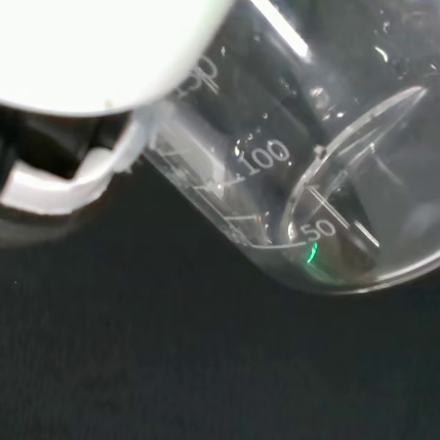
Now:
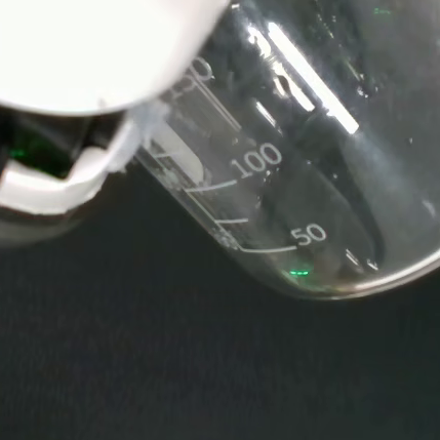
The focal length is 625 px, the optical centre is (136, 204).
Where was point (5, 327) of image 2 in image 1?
[29, 349]
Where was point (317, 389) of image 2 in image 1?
[387, 436]
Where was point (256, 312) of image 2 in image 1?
[313, 344]
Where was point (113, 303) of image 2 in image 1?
[147, 326]
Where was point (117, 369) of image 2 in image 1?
[152, 401]
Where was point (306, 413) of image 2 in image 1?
out of view
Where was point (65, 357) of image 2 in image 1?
[94, 385]
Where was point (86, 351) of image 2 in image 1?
[118, 379]
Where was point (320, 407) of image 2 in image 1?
out of view
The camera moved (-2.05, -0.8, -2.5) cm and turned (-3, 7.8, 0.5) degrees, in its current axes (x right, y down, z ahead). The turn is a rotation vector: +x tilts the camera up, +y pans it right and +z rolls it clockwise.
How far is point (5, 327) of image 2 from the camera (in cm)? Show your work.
Same point in image 1: (29, 349)
Lens distortion: small
Corrected for the turn = (29, 349) rotated by (3, -7.8, -0.5) degrees = (-58, 320)
Parallax in x = -58 - 5 = -63 px
Pixels from centre = -58 - 136 = -194 px
Depth = (focal length × move right - pixels from centre × move ahead) / parallax = (625 × (-2.05) - (-194) × (-2.5)) / (-63) = (-1281.25 - 485) / (-63) = -1766.25 / (-63) = 28.0 cm
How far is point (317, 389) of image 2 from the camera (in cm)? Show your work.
Same point in image 1: (387, 436)
Lens distortion: small
Corrected for the turn = (387, 436) rotated by (3, -7.8, -0.5) degrees = (291, 389)
Parallax in x = 291 - 317 = -26 px
Pixels from centre = 291 - 136 = 155 px
Depth = (focal length × move right - pixels from centre × move ahead) / parallax = (625 × (-2.05) - 155 × (-2.5)) / (-26) = (-1281.25 - (-387.5)) / (-26) = -893.75 / (-26) = 34.4 cm
